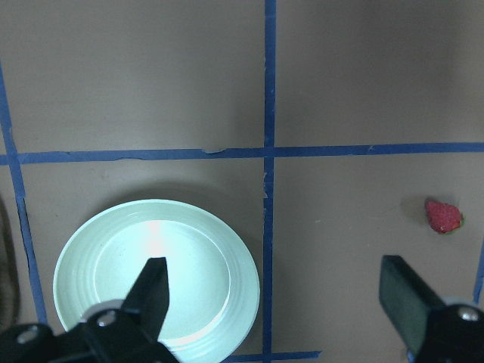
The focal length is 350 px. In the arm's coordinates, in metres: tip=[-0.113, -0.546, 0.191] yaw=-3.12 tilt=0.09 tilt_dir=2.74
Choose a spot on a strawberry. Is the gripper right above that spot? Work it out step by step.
Strawberry: at (444, 217)
Spot straight below the gripper: (248, 173)
Gap right in the picture ≈ 0.190 m
Gap up in the picture ≈ -0.046 m
Picture right, in the arm's axes = (cos(yaw), sin(yaw)) = (cos(-3.12), sin(-3.12)) = (-1.000, -0.022)
Picture up, in the arm's axes = (-sin(yaw), cos(yaw)) = (0.022, -1.000)
Move = gap right × picture right + gap up × picture up = 0.190 × (-1.000, -0.022) + (-0.046) × (0.022, -1.000) = (-0.191, 0.042) m
Goal = tip + move = (-0.113, -0.546) + (-0.191, 0.042) = (-0.304, -0.504) m
Distance to move = √((-0.191)² + 0.042²) = 0.196 m
Lined up (within 0.02 m)? 0.196 ≥ 0.02, so no
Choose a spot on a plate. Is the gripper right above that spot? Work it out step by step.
Plate: at (212, 272)
Spot straight below the gripper: (248, 173)
Gap right in the picture ≈ -0.038 m
Gap up in the picture ≈ -0.101 m
Picture right, in the arm's axes = (cos(yaw), sin(yaw)) = (cos(-3.12), sin(-3.12)) = (-1.000, -0.022)
Picture up, in the arm's axes = (-sin(yaw), cos(yaw)) = (0.022, -1.000)
Move = gap right × picture right + gap up × picture up = -0.038 × (-1.000, -0.022) + (-0.101) × (0.022, -1.000) = (0.036, 0.102) m
Goal = tip + move = (-0.113, -0.546) + (0.036, 0.102) = (-0.077, -0.444) m
Distance to move = √(0.036² + 0.102²) = 0.108 m
Lined up (within 0.02 m)? 0.108 ≥ 0.02, so no
